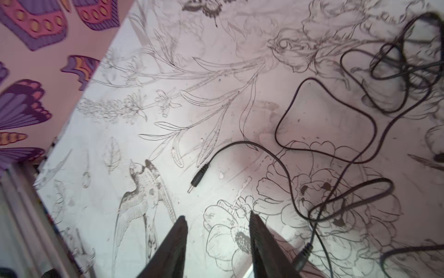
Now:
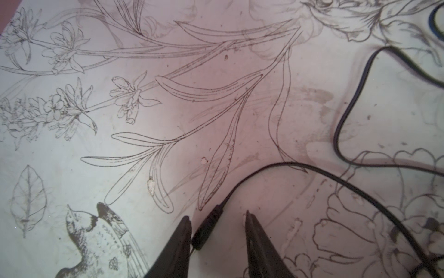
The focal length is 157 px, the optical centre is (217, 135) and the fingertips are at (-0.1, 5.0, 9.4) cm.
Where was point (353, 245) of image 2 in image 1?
[279, 193]
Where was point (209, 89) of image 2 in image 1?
[208, 99]
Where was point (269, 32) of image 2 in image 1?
[246, 65]
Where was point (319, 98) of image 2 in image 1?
[270, 107]
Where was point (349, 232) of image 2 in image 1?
[277, 186]
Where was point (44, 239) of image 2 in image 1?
[118, 176]
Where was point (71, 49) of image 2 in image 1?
[136, 72]
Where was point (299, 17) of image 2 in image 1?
[265, 56]
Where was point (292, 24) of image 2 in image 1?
[260, 60]
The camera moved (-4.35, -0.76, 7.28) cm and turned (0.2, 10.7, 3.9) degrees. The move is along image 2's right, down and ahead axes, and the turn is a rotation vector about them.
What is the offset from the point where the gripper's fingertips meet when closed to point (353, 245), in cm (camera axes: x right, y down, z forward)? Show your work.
Same point in image 1: (279, 193)
Lens distortion: small
Without the rotation = (279, 193) rotated by (-0.2, -10.7, -3.9) degrees = (251, 187)
Disparity in x = 251 - 353 = -102 px
Pixels from centre = 251 - 217 = 34 px
Depth = (focal length * move right - pixels from centre * move ahead) / disparity = (157 * (-4.35) - 34 * 7.28) / (-102) = (-682.95 - 247.52) / (-102) = -930.47 / (-102) = 9.1 cm
Right of the camera ~ 7.9 cm
Down from the camera ~ 6.0 cm
From the fingertips = (right, down, depth) - fingertips = (7.9, 6.0, 9.1) - (-0.1, 5.0, 9.4) = (8.0, 1.0, -0.3) cm
Between the fingers? no
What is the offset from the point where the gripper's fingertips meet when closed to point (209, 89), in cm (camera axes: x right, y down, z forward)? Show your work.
Same point in image 1: (208, 99)
Lens distortion: small
Without the rotation = (208, 99) rotated by (-0.2, -10.7, -3.9) degrees = (175, 100)
Disparity in x = 175 - 209 = -34 px
Pixels from centre = 175 - 217 = -42 px
Depth = (focal length * move right - pixels from centre * move ahead) / disparity = (157 * (-4.35) - (-42) * 7.28) / (-34) = (-682.95 - (-305.76)) / (-34) = -377.19 / (-34) = 11.1 cm
Right of the camera ~ -0.6 cm
Down from the camera ~ -3.0 cm
From the fingertips = (right, down, depth) - fingertips = (-0.6, -3.0, 11.1) - (-0.1, 5.0, 9.4) = (-0.5, -8.0, 1.7) cm
Between the fingers? no
